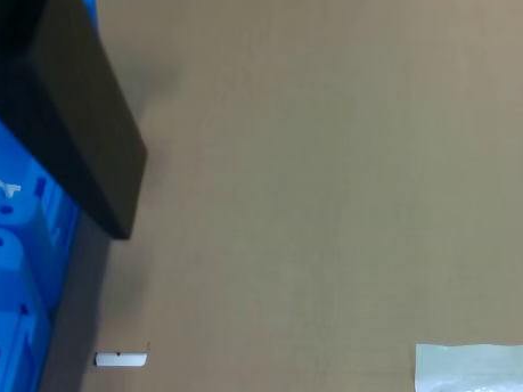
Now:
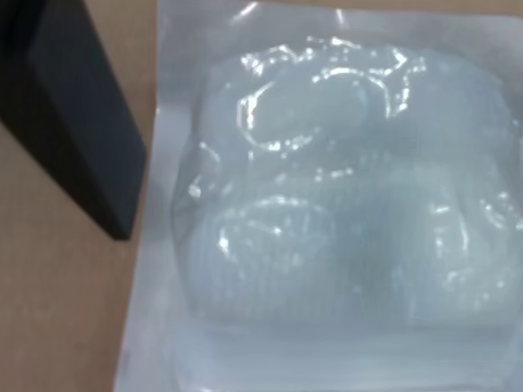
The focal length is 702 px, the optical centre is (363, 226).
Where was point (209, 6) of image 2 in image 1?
[435, 350]
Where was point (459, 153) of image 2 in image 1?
out of view
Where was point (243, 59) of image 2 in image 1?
out of view
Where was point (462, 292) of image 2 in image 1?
out of view
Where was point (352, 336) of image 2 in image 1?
out of view
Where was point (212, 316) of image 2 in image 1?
out of view
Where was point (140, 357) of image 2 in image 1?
out of view
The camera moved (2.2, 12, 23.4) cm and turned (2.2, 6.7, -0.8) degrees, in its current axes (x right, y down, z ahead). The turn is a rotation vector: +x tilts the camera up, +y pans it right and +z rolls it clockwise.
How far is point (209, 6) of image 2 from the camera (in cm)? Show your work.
In image 1: (435, 350)
Lens distortion: small
With the camera's turn undone = (435, 350) rotated by (-2.2, -6.7, 0.8) degrees = (351, 378)
Parallax in y = 378 − 6 = 372 px
Pixels from centre = 378 − 226 = 152 px
Depth = (focal length × move down − pixels from centre × move ahead) ÷ parallax = (702 × 12 − 152 × 23.4) ÷ 372 = (8424 − 3556.8) ÷ 372 = 4867.2 ÷ 372 = 13.1 cm
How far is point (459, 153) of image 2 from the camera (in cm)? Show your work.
In image 1: out of view, so can't triangulate
Estimated depth ≈ 10.1 cm
